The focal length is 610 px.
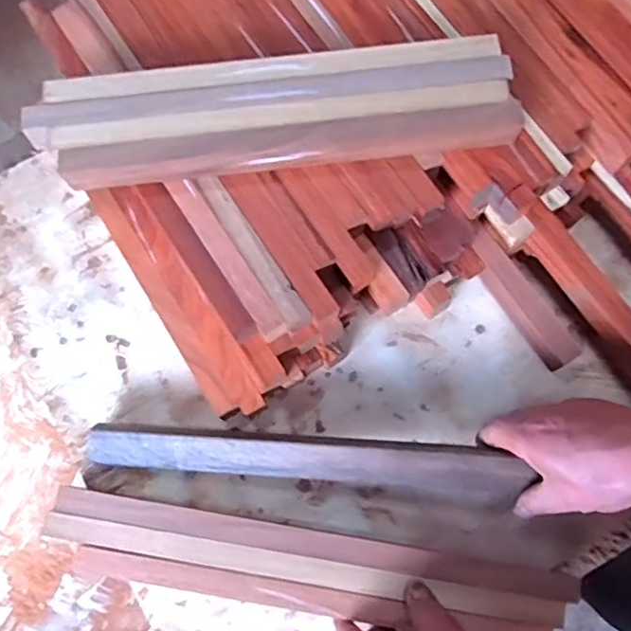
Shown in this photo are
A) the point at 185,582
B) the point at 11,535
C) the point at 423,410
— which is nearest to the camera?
the point at 185,582

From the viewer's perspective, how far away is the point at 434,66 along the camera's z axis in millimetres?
488

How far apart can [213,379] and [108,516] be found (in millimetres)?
139

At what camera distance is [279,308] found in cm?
46.7

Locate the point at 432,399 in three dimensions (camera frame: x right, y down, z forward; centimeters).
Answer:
(10.3, 7.5, 53.2)

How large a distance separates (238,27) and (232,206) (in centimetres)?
16.5

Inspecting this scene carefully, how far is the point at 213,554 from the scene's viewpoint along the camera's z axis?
0.47 m

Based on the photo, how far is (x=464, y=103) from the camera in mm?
478

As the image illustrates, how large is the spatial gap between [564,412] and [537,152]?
0.691 ft

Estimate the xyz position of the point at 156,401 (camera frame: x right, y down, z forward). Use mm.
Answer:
(-142, 78, 540)

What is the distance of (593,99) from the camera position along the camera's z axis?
1.673 feet

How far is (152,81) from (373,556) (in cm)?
41.6

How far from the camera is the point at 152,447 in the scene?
49.9cm

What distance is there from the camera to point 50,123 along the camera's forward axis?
1.585 ft

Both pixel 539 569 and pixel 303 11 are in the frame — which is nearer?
pixel 539 569

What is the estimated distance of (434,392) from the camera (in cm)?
53.4

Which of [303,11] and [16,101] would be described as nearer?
[303,11]

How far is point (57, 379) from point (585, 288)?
0.47 m

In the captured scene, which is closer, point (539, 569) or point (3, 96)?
point (539, 569)

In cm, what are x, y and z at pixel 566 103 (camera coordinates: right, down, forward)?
(20.5, -17.2, 50.9)

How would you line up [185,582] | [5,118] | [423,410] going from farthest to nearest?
1. [5,118]
2. [423,410]
3. [185,582]

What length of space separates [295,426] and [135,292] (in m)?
0.20

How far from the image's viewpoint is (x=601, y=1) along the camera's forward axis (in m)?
0.53
